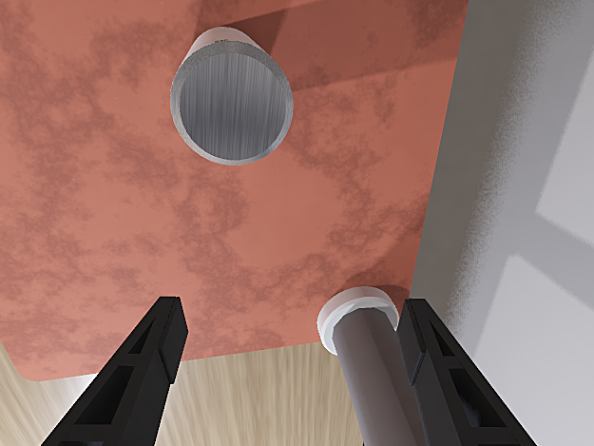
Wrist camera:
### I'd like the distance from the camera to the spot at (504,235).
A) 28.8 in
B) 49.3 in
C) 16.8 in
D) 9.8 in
A

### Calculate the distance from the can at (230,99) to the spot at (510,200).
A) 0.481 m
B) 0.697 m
B

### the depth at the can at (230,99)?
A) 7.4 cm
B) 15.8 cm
B

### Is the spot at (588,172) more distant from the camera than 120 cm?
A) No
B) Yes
A

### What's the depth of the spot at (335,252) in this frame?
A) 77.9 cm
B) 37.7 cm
B

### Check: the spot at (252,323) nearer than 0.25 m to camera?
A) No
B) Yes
A

